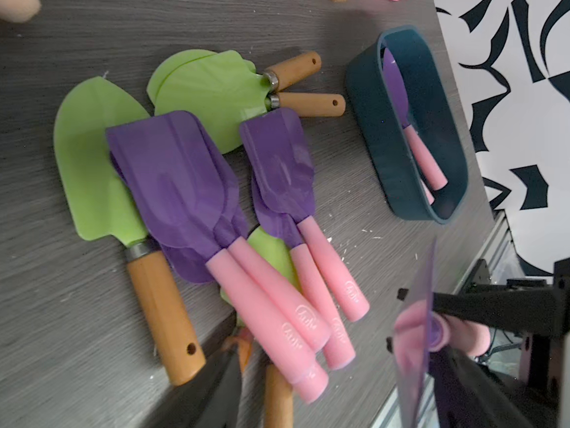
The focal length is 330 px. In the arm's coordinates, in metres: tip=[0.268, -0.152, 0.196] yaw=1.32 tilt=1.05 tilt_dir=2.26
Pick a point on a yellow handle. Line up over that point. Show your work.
Yellow handle: at (153, 283)
Spot straight below the gripper: (135, 328)
Gap right in the picture: about 0.000 m
Gap up in the picture: about 0.026 m
Picture right, in the arm's axes = (cos(yaw), sin(yaw)) = (cos(1.32), sin(1.32)) = (0.248, 0.969)
Picture up, in the arm's axes = (-sin(yaw), cos(yaw)) = (-0.969, 0.248)
Move = gap right * picture right + gap up * picture up = 0.000 * (0.248, 0.969) + 0.026 * (-0.969, 0.248) = (-0.025, 0.006) m
Target = tip + move = (0.268, -0.152) + (-0.025, 0.006) = (0.243, -0.146) m
Length of the move = sqrt((-0.025)^2 + 0.006^2) = 0.026 m
Lined up before the move (within 0.02 m)? 0.026 >= 0.02, so no
